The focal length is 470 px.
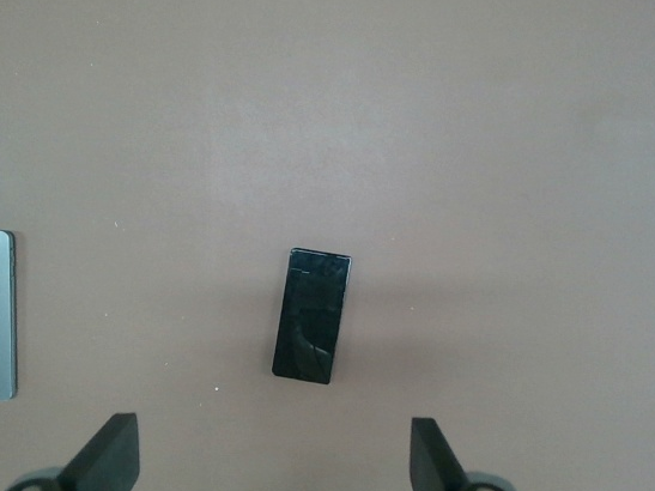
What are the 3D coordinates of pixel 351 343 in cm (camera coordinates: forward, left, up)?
(56.0, -2.9, -11.8)

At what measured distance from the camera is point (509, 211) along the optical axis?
55.1 cm

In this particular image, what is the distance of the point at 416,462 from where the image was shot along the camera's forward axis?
14.4cm

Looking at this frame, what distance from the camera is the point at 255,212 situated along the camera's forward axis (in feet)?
1.799

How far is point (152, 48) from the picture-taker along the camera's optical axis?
0.534 m

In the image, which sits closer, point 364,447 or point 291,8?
point 291,8

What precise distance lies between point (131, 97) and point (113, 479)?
19.88 inches

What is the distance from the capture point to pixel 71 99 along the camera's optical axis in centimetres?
53.7

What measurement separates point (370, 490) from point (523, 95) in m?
0.510

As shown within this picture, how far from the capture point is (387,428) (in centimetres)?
56.7

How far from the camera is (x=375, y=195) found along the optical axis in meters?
0.548

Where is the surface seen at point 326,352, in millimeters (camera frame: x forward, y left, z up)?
(554, 2, -129)

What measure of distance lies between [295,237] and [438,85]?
0.241 metres

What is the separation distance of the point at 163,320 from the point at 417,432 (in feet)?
1.553

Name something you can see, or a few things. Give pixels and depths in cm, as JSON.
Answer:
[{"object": "phone", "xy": [313, 315], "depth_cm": 55.0}]

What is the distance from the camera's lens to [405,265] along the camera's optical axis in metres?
0.554
